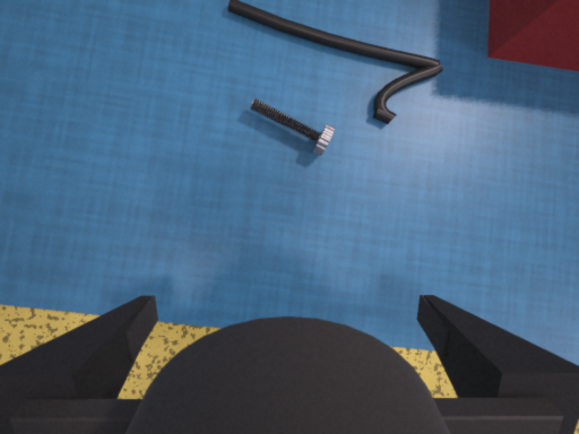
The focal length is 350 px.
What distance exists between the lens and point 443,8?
18.5 centimetres

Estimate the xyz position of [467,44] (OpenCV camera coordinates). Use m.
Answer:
(0.094, -0.091, 0.185)

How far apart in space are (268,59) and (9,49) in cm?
11.7

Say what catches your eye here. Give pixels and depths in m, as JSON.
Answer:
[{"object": "bolt", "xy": [293, 123], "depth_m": 0.161}]

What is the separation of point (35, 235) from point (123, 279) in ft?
0.14

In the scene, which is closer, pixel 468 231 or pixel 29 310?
pixel 29 310

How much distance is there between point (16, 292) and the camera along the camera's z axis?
15.0cm

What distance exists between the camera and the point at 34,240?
15.3 centimetres

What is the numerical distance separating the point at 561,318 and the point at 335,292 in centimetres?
11.7

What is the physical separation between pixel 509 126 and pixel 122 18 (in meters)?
0.20

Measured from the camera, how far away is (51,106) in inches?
6.25

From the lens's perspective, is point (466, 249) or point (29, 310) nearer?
point (29, 310)

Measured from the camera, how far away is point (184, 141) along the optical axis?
0.16 m

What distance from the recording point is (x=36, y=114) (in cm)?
15.8

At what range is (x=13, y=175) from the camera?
0.506 feet

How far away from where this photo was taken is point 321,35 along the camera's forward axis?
0.17 metres

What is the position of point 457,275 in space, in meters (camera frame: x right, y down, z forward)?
(0.083, 0.029, 0.173)

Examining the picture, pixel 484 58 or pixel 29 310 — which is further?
pixel 484 58
